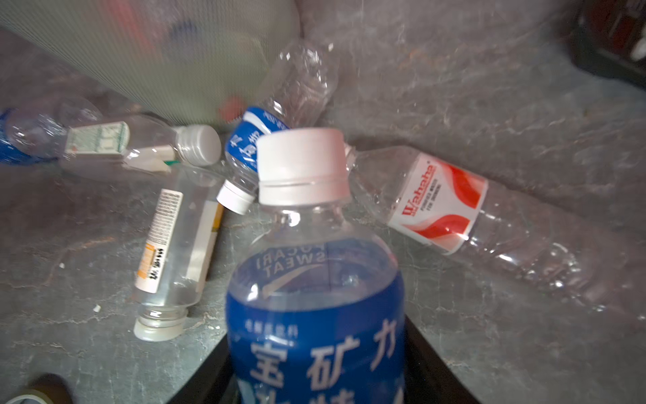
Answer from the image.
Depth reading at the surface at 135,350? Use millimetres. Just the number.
248

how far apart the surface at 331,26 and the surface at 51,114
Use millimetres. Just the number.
337

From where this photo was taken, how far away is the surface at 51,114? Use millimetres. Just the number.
257

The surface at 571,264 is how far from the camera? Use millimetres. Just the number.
142

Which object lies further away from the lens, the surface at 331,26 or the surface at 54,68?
surface at 54,68

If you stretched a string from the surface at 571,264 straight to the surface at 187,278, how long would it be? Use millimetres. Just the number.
291

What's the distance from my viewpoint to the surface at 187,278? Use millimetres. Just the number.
212

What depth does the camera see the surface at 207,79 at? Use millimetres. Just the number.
200

